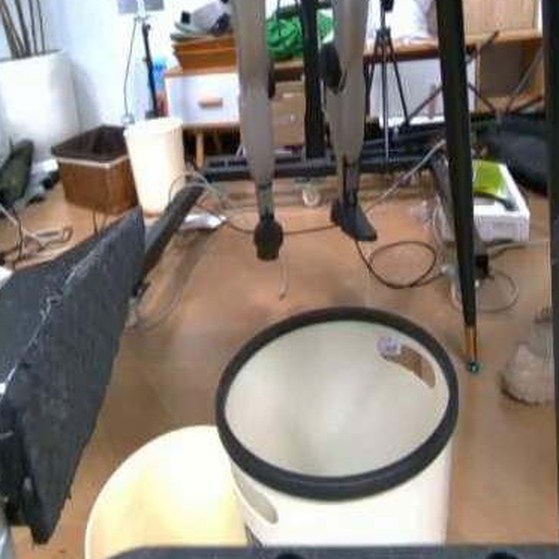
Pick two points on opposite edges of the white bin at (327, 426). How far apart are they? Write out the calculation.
Physical size ≈ 20.6 cm
Opposite edges: (218, 426), (454, 426)
Size in pixels = 454 - 218 = 236 px
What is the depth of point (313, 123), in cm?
201.2
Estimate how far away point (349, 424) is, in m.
0.586
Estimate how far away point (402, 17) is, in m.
2.462
